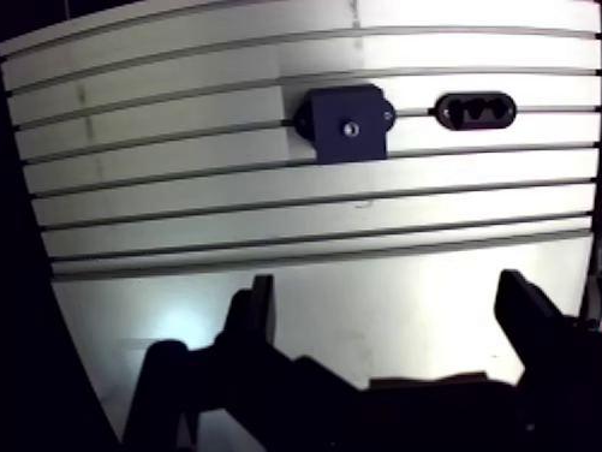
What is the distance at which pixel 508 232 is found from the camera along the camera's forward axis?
1.904 feet

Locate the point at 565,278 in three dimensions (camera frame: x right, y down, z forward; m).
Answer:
(0.385, 0.075, 0.590)

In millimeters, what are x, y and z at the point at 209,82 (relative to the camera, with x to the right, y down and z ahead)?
(-107, -168, 516)

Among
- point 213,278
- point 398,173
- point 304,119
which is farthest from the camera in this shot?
point 213,278

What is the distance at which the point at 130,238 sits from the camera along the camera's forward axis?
596 millimetres

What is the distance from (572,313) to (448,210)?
0.908ft

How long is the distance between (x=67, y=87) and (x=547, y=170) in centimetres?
63.2

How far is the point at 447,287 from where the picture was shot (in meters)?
0.603

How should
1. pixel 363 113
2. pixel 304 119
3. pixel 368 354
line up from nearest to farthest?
pixel 363 113 < pixel 304 119 < pixel 368 354

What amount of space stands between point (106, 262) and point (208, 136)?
9.42 inches

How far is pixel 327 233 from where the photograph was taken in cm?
58.7

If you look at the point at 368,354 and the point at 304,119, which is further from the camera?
the point at 368,354

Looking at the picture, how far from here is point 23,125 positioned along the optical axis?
0.540 metres

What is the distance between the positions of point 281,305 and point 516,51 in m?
0.448

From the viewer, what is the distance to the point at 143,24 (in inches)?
19.22

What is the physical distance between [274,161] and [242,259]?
0.452 ft

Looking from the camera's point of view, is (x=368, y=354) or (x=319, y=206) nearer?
(x=319, y=206)

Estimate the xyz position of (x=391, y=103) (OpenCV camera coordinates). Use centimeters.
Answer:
(10.4, -14.1, 51.3)

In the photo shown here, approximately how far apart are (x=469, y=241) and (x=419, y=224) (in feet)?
0.247

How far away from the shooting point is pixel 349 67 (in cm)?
50.8

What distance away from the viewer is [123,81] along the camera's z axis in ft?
1.690

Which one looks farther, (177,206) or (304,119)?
(177,206)

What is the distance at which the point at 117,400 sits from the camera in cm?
69.6
